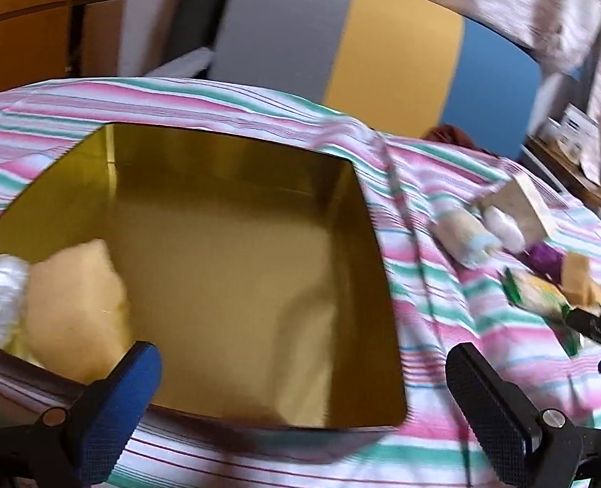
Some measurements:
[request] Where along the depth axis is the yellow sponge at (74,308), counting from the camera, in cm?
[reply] ~13.9 cm
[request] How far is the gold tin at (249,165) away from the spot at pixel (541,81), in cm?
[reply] ~154.6 cm
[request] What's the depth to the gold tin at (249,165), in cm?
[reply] ~34.8 cm
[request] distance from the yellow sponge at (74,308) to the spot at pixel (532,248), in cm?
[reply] ~48.4 cm
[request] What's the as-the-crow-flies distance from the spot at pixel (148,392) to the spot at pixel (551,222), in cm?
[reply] ~49.0 cm
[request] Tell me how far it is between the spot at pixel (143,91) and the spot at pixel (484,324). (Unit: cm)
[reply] ~58.8 cm
